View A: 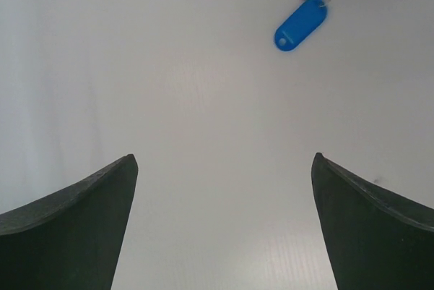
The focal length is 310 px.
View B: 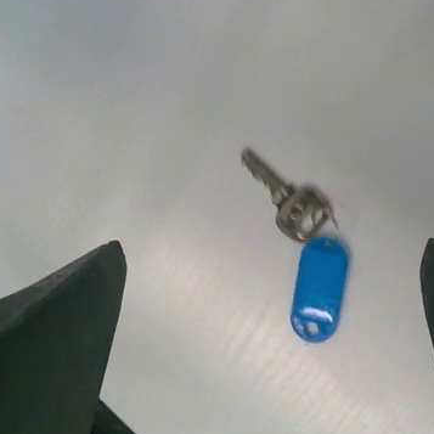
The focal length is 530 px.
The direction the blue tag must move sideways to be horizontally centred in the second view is left.
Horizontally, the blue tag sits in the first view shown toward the right.
